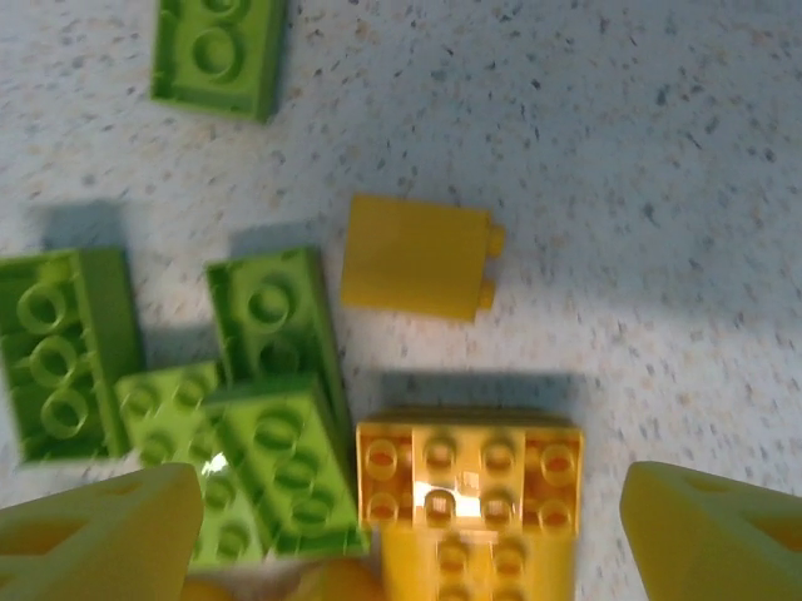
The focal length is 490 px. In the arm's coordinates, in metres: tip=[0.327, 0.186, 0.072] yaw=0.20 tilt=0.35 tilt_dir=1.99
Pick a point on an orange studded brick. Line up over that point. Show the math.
Orange studded brick: pixel (470, 473)
Spot straight below the gripper: (425, 393)
Offset right in the picture ≈ 0.014 m
Offset up in the picture ≈ -0.018 m
Picture right, in the arm's axes = (cos(yaw), sin(yaw)) = (cos(0.20), sin(0.20)) = (0.980, 0.199)
Picture up, in the arm's axes = (-sin(yaw), cos(yaw)) = (-0.199, 0.980)
Move = offset right × picture right + offset up × picture up = 0.014 × (0.980, 0.199) + (-0.018) × (-0.199, 0.980) = (0.017, -0.015) m
New position = tip + move = (0.327, 0.186) + (0.017, -0.015) = (0.344, 0.171) m
Distance to move = √(0.017² + (-0.015)²) = 0.023 m
Already lined up (within 0.02 m)? 0.023 ≥ 0.02, so no
